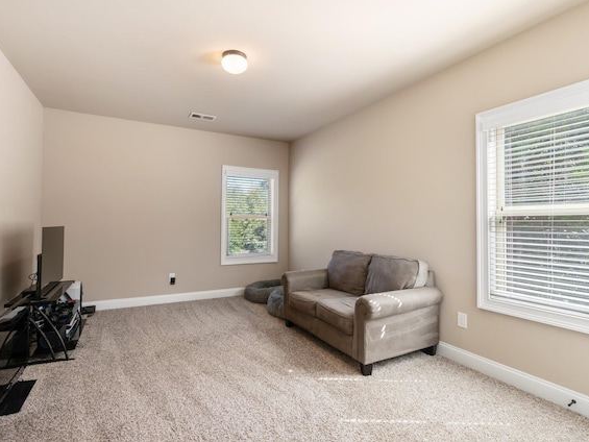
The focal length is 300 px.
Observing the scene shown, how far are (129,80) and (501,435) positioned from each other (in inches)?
159

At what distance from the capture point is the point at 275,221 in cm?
521

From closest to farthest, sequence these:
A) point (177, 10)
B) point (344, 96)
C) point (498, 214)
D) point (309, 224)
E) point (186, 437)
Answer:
1. point (186, 437)
2. point (177, 10)
3. point (498, 214)
4. point (344, 96)
5. point (309, 224)

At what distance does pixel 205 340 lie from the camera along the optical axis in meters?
3.04

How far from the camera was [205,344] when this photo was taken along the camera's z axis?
116 inches

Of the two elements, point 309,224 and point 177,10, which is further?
point 309,224

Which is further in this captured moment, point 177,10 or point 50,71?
point 50,71

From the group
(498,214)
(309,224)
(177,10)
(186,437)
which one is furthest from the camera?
(309,224)

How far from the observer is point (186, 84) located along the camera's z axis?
3.05m

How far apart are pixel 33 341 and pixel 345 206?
141 inches

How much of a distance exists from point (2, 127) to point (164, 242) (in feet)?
7.37

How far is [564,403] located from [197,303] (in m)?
3.91

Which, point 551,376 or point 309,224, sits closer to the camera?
point 551,376

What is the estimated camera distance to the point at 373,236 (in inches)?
142

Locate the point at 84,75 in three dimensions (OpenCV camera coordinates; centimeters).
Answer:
(-204, -141, 279)

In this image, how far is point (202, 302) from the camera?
14.3 feet

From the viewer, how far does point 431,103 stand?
2.96m

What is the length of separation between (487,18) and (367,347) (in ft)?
8.33

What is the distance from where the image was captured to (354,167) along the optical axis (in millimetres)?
3903

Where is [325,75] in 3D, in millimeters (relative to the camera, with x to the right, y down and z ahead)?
(297, -1419, 2926)

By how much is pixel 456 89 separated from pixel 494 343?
218 cm

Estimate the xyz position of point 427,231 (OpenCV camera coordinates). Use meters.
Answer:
(1.29, 0.11, 2.98)

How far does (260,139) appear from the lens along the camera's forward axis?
5.07 metres
